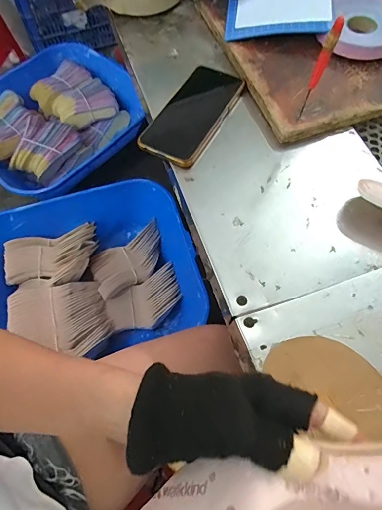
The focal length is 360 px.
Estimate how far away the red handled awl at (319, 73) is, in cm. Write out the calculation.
Edge pixels: (341, 16), (298, 120)
Physical size across the line of sight ≈ 12.0 cm
Apparent size = √((341 - 298)² + (120 - 16)²) = 113 px
Depth = focal length · physical size / apparent size = 360 · 12.0 / 113 = 38.2 cm
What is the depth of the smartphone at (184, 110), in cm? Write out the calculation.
Edge pixels: (222, 72), (160, 157)
Physical size across the line of sight ≈ 13.7 cm
Apparent size = √((222 - 160)² + (157 - 72)²) = 105 px
Depth = focal length · physical size / apparent size = 360 · 13.7 / 105 = 47.0 cm
